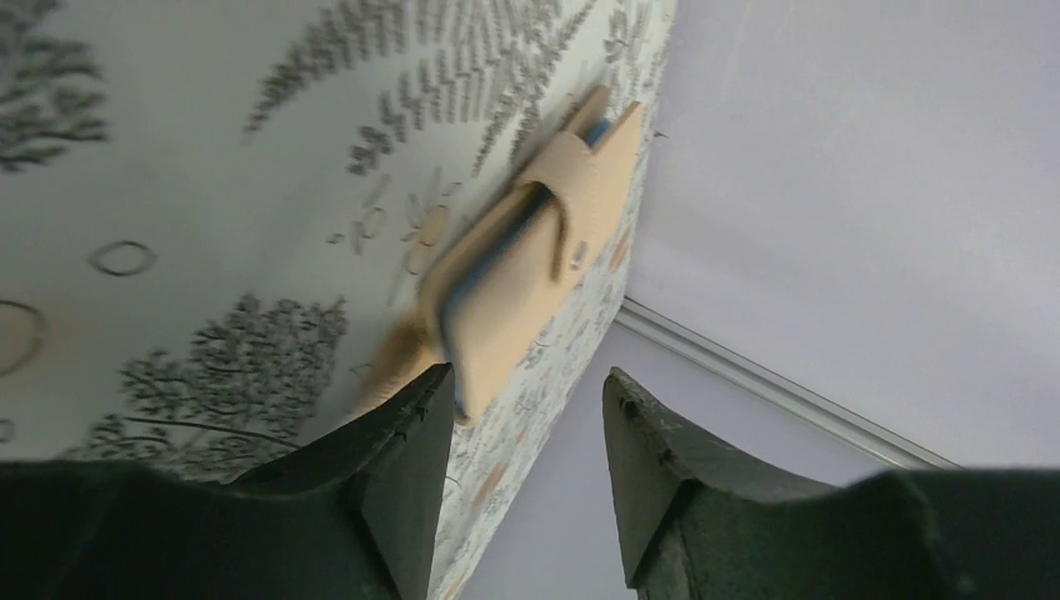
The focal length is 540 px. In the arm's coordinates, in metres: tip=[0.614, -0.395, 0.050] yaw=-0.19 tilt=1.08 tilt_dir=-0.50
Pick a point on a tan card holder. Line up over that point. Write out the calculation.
Tan card holder: at (498, 284)
Going straight down, the gripper lands at: (479, 349)
Gap right in the image ≈ 0.014 m
Gap up in the image ≈ 0.015 m
Image right, in the arm's axes = (cos(yaw), sin(yaw)) = (cos(-0.19), sin(-0.19)) = (0.982, -0.189)
Image up, in the arm's axes = (-sin(yaw), cos(yaw)) = (0.189, 0.982)
Move = gap right × image right + gap up × image up = 0.014 × (0.982, -0.189) + 0.015 × (0.189, 0.982) = (0.017, 0.012) m
New position = tip + move = (0.614, -0.395) + (0.017, 0.012) = (0.631, -0.383) m
Length of the move = √(0.017² + 0.012²) = 0.021 m
Lined up before the move (within 0.02 m)? 0.021 ≥ 0.02, so no
